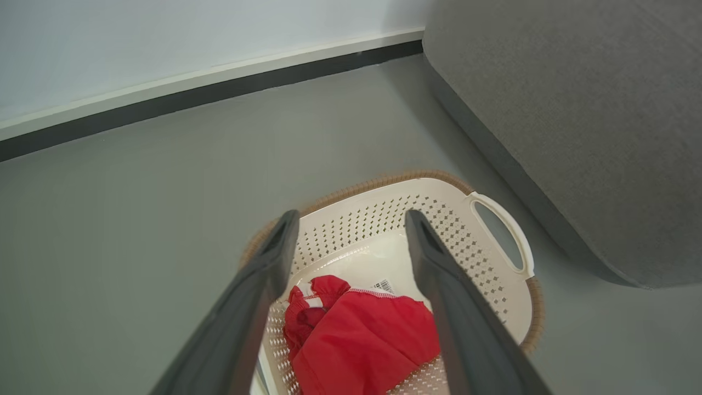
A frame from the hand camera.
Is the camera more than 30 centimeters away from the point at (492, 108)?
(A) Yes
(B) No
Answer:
A
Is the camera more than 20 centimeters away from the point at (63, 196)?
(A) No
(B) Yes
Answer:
B
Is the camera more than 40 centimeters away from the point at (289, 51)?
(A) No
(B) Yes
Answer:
B
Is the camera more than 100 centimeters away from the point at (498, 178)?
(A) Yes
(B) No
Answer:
B
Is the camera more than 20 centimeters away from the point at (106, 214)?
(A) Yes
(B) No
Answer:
A
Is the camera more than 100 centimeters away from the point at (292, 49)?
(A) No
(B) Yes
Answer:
A
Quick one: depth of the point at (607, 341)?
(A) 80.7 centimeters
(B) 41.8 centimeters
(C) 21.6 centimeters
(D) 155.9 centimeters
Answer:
B
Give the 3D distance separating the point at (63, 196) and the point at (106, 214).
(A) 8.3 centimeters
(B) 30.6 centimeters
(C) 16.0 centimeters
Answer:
A
